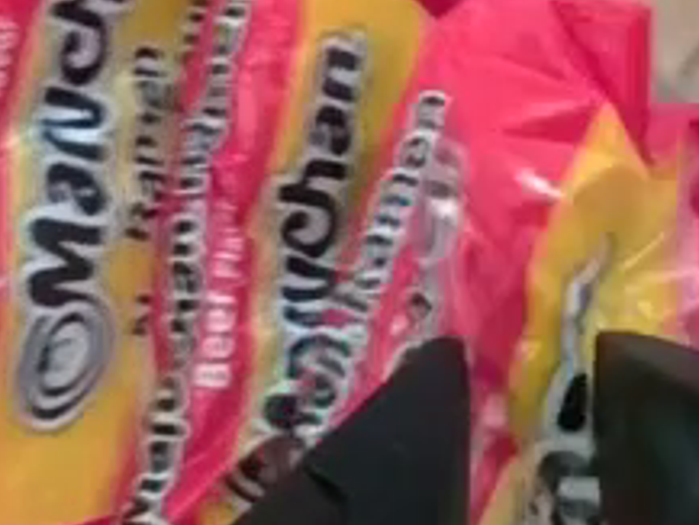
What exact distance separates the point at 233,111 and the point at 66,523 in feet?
0.240

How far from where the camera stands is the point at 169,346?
0.179 m

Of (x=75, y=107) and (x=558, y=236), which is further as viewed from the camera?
(x=75, y=107)

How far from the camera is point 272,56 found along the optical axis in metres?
0.174

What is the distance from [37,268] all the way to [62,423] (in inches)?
1.01

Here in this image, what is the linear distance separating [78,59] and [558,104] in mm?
84

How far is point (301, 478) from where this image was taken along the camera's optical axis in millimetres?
74

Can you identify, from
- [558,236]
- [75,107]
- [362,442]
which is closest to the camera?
[362,442]

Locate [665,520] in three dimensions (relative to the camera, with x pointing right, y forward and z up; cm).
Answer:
(2.4, 7.8, -1.9)

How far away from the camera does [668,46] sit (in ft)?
0.858

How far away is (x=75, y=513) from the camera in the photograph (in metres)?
0.178

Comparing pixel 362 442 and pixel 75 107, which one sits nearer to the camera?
pixel 362 442

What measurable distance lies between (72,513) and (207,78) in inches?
2.98

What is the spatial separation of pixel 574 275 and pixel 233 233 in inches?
2.56

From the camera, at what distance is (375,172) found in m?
0.175

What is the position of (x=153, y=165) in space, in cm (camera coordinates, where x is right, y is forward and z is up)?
(-3.3, 18.0, 1.7)

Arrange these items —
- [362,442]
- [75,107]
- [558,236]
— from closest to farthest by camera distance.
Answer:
[362,442] < [558,236] < [75,107]

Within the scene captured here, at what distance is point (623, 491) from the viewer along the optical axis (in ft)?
0.291

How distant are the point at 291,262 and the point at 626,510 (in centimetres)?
9.4

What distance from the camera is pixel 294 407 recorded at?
0.166 m

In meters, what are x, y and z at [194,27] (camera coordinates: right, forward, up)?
(-0.027, 0.183, 0.041)

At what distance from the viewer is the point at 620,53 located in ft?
0.423
